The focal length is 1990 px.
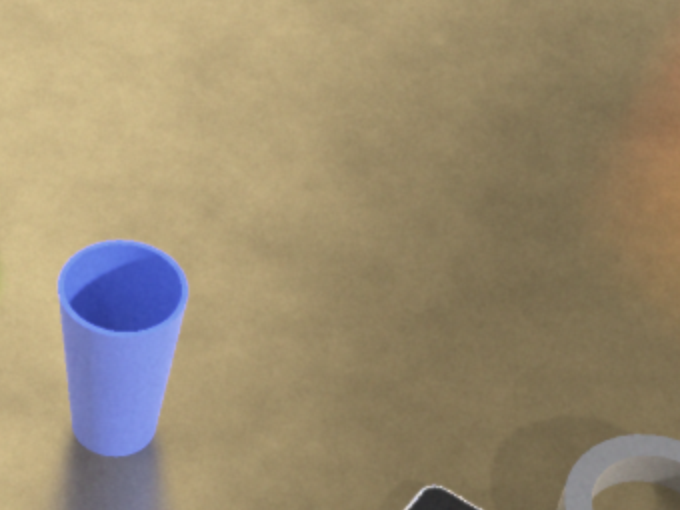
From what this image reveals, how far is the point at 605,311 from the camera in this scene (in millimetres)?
1214

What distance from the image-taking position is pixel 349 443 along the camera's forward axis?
3.670ft

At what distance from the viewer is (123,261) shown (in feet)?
3.46

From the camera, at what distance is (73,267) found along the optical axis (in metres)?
1.03

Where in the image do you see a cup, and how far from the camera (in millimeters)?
(119, 363), 1020 millimeters

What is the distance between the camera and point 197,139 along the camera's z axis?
1272 millimetres

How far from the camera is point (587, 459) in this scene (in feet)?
3.62

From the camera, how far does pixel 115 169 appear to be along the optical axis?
1.24 metres

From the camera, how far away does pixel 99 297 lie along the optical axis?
3.496 ft
